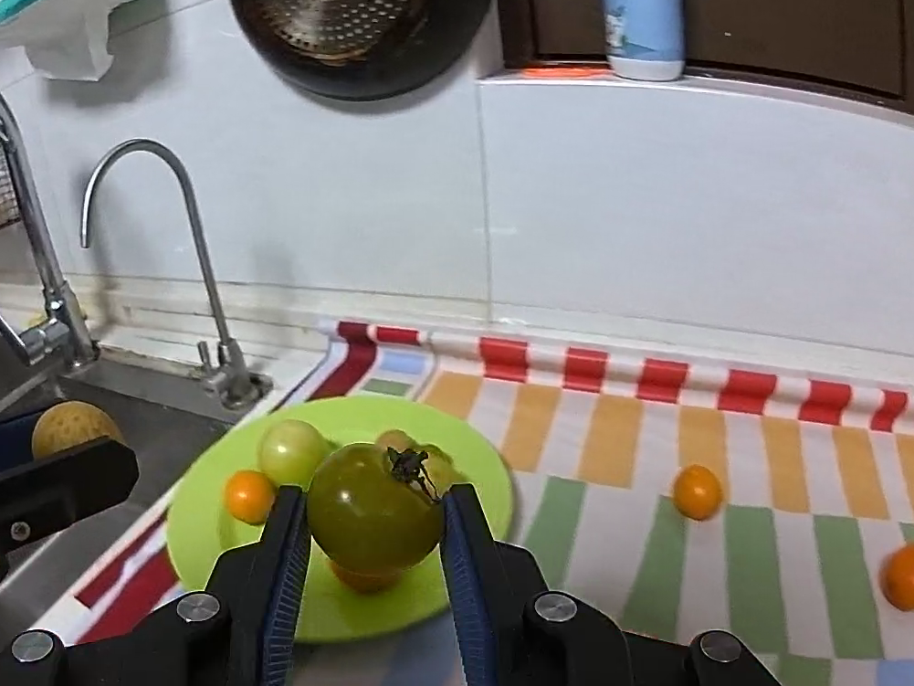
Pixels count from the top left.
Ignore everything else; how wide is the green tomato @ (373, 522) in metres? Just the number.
0.028
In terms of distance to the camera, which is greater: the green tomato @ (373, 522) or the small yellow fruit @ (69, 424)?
small yellow fruit
